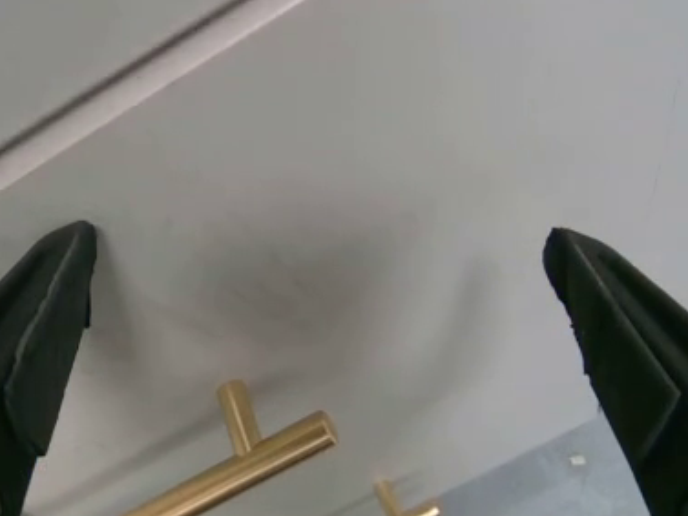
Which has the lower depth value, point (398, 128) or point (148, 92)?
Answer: point (148, 92)
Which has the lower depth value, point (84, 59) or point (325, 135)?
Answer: point (84, 59)
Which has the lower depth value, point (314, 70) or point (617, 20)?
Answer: point (314, 70)
